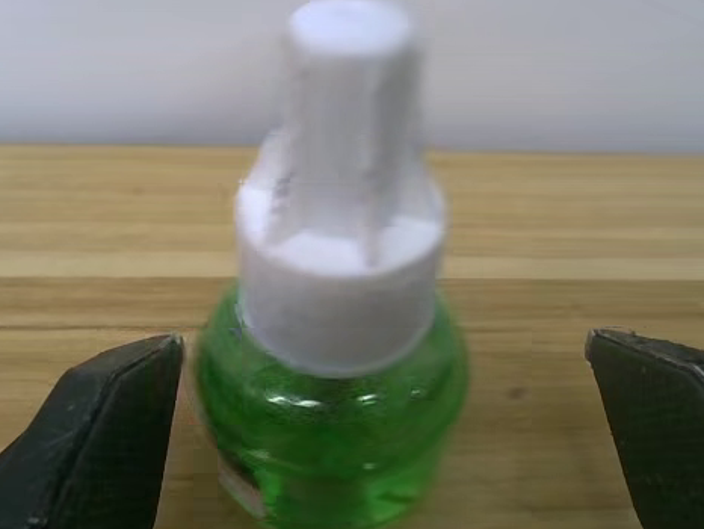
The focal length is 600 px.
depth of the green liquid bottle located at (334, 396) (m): 0.07
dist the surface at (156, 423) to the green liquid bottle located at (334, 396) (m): 0.03
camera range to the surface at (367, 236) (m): 0.06
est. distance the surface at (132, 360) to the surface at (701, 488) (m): 0.07
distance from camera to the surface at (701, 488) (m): 0.07
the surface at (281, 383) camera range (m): 0.07
